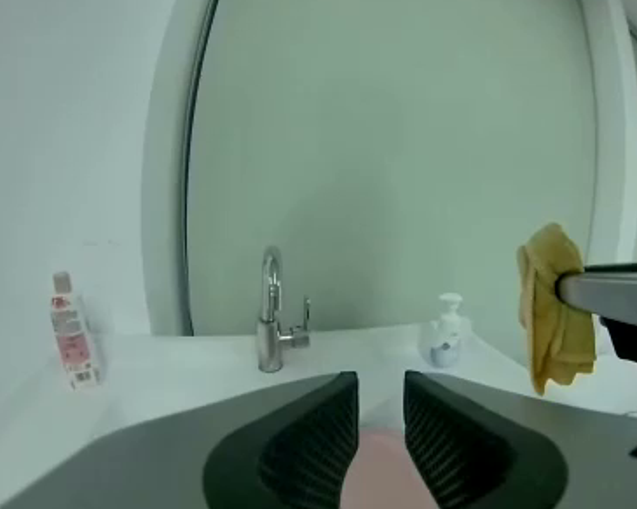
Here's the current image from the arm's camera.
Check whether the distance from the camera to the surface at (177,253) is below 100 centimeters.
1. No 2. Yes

2.

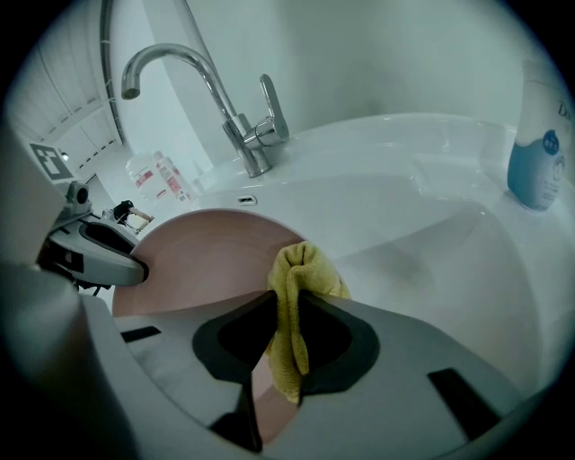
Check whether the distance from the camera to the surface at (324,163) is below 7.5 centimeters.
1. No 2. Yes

1.

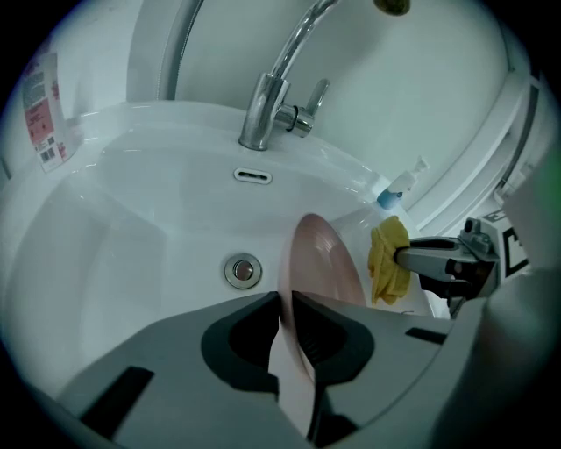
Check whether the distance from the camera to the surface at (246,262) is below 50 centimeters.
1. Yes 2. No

1.

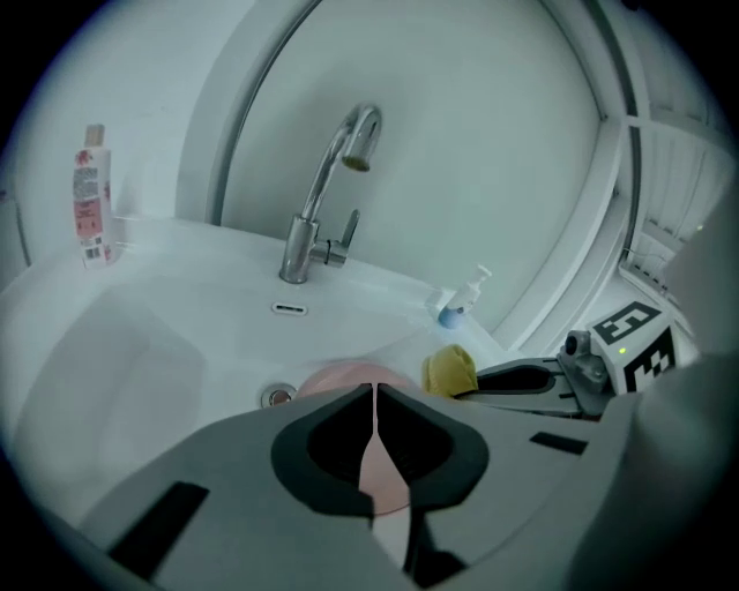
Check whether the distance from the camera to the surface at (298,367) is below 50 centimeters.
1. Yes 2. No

1.

